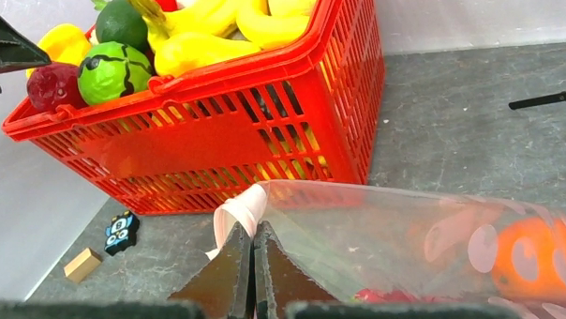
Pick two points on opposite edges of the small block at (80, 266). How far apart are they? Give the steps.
Actual size ≈ 5.4 cm
Opposite edges: (68, 278), (95, 253)
Size in pixels = sqrt((95 - 68)^2 + (278 - 253)^2) = 37 px
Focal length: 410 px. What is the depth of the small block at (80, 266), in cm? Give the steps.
Distance from the camera = focal length * actual size / size in pixels = 410 * 5.4 / 37 = 59.8 cm
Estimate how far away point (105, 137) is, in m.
0.47
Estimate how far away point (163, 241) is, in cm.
60.5
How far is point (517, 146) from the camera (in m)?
0.44
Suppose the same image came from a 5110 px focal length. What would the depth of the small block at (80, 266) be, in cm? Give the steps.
Distance from the camera = focal length * actual size / size in pixels = 5110 * 5.4 / 37 = 745.8 cm
